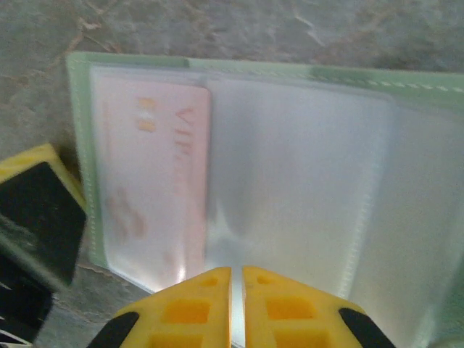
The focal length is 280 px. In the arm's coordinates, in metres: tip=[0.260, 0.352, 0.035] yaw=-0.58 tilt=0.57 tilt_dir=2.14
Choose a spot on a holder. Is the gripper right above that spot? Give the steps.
Holder: at (290, 71)
Going straight down, the gripper lands at: (258, 255)
Error right in the picture ≈ 0.011 m
Error up in the picture ≈ 0.066 m
Picture right, in the arm's axes = (cos(yaw), sin(yaw)) = (cos(-0.58), sin(-0.58)) = (0.836, -0.548)
Picture up, in the arm's axes = (-sin(yaw), cos(yaw)) = (0.548, 0.836)
Move = error right * picture right + error up * picture up = 0.011 * (0.836, -0.548) + 0.066 * (0.548, 0.836) = (0.045, 0.049) m
Goal = tip + move = (0.260, 0.352) + (0.045, 0.049) = (0.305, 0.401) m
Length of the move = sqrt(0.045^2 + 0.049^2) = 0.067 m
Lined up (within 0.02 m)? 0.067 >= 0.02, so no
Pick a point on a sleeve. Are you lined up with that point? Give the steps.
Sleeve: at (298, 188)
Going straight down, the gripper lands at: (258, 255)
Error right in the picture ≈ 0.015 m
Error up in the picture ≈ 0.029 m
Picture right, in the arm's axes = (cos(yaw), sin(yaw)) = (cos(-0.58), sin(-0.58)) = (0.836, -0.548)
Picture up, in the arm's axes = (-sin(yaw), cos(yaw)) = (0.548, 0.836)
Move = error right * picture right + error up * picture up = 0.015 * (0.836, -0.548) + 0.029 * (0.548, 0.836) = (0.028, 0.016) m
Goal = tip + move = (0.260, 0.352) + (0.028, 0.016) = (0.288, 0.368) m
Length of the move = sqrt(0.028^2 + 0.016^2) = 0.032 m
Lined up (within 0.02 m)? 0.032 >= 0.02, so no
